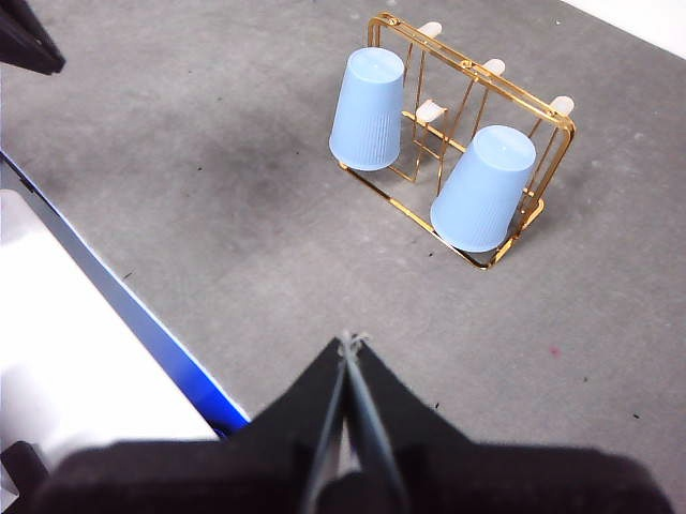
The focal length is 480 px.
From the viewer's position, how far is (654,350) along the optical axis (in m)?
0.48

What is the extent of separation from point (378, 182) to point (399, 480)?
527 millimetres

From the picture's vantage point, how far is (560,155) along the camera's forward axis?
0.43 metres

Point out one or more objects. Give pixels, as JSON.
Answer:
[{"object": "rack", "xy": [537, 202]}]

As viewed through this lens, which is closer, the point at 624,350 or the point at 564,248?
the point at 624,350

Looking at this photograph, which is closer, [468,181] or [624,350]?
[468,181]

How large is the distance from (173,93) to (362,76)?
0.32 m

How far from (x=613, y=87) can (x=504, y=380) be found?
18.38 inches

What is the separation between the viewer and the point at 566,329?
0.49 m

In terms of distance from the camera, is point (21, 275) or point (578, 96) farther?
point (578, 96)

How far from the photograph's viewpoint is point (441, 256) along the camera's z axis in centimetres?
53.3

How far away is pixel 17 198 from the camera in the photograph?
0.55 metres

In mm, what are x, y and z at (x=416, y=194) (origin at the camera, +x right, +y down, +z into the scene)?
(77, -73, 575)

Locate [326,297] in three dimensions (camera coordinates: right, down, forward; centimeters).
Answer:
(-2.7, 4.4, 50.6)

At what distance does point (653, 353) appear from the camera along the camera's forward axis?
0.48 meters

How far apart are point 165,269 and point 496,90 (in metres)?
0.37

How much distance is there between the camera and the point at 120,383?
17.43 inches

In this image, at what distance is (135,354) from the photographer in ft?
1.50
